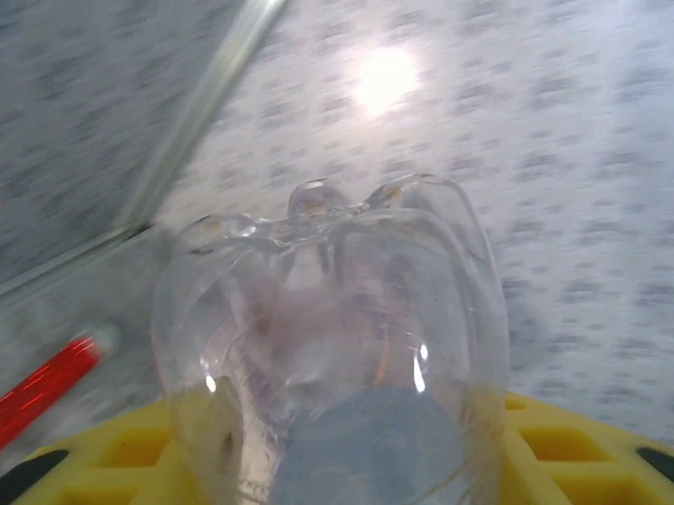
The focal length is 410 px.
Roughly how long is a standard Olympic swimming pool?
About 50 metres.
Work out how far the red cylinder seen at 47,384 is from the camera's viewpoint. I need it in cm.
43.1
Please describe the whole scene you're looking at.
A clear, see-through object with a bumpy, uneven edge is right in front of my camera, between yellow gripper fingers. Behind it is a blurry light grey surface with a darker speckled pattern and a bright glare spot, and a pale strip runs along the upper left. A shiny red rod-like object lies on a plain grey area at the left.
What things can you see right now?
I can see a clear transparent object, yellow gripper fingers, a shiny red rod-like object, a pale strip and a patterned grey surface.
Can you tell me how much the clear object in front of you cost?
No, I can't tell its price.
